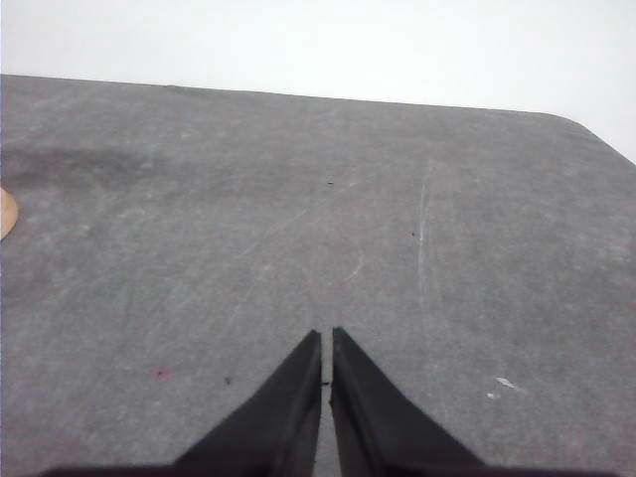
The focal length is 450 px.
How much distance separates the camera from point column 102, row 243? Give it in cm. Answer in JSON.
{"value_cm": 34.0}
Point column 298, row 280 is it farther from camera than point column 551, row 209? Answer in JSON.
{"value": false}
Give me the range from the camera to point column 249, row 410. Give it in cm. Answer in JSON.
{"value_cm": 8.2}
